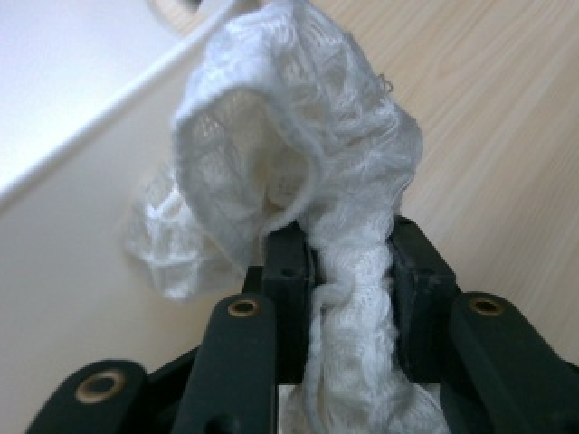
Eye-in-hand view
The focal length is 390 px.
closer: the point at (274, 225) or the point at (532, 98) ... The point at (274, 225).
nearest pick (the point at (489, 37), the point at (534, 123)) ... The point at (534, 123).
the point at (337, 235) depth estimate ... 9 cm.
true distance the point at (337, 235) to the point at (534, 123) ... 20 cm.
